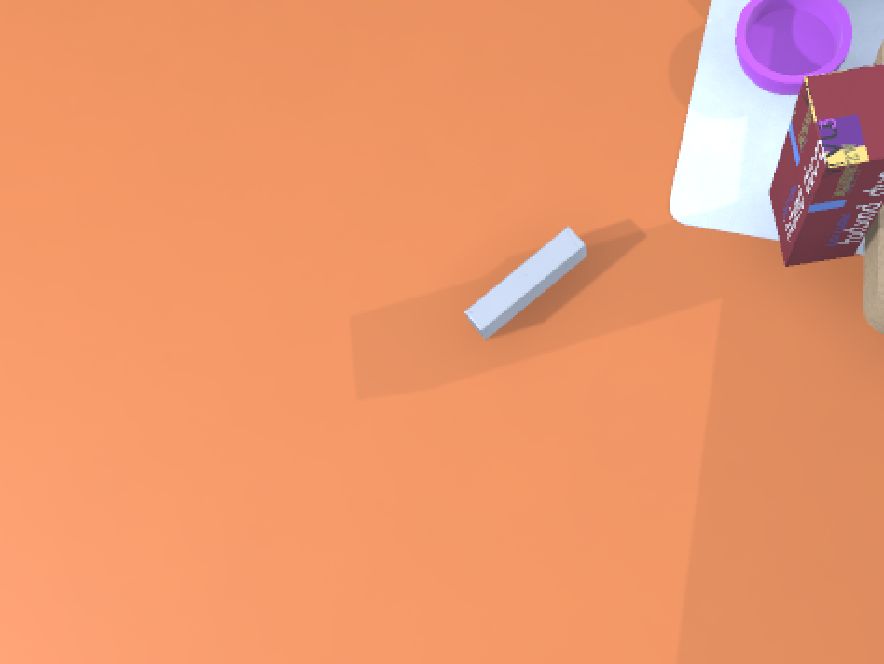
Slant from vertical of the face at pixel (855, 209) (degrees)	0
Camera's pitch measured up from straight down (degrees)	19
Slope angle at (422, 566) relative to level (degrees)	0
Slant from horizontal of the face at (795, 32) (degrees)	0
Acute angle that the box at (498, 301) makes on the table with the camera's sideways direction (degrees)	39
